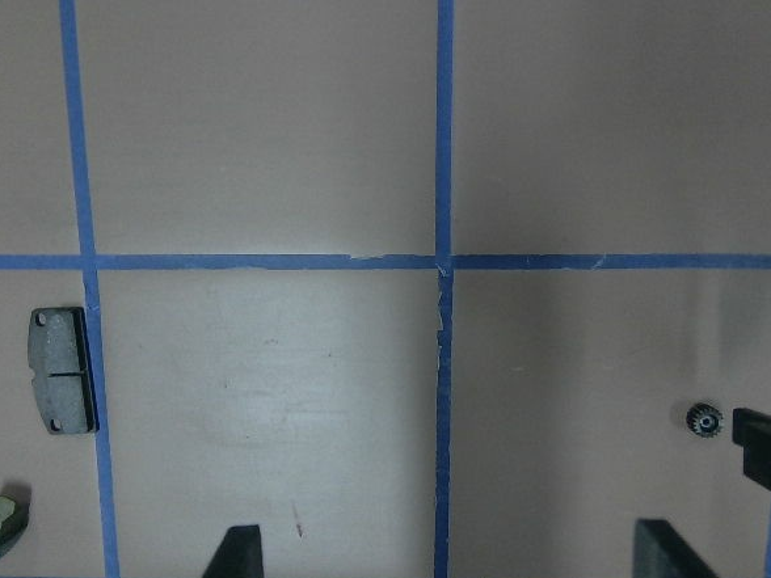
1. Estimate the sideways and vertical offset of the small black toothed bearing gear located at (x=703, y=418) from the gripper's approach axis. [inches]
right by 7.7 and down by 1.6
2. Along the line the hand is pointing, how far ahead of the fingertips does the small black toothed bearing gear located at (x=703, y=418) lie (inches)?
10.1
